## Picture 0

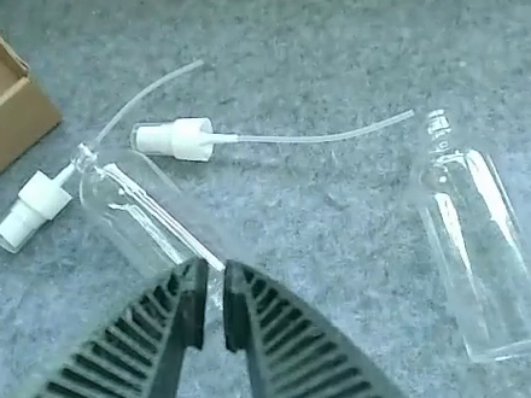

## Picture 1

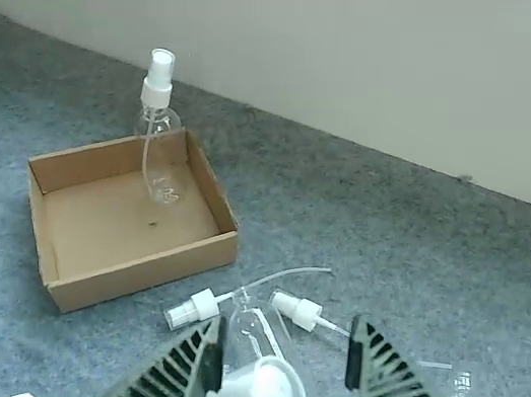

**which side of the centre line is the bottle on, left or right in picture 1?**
left

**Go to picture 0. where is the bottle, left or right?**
right

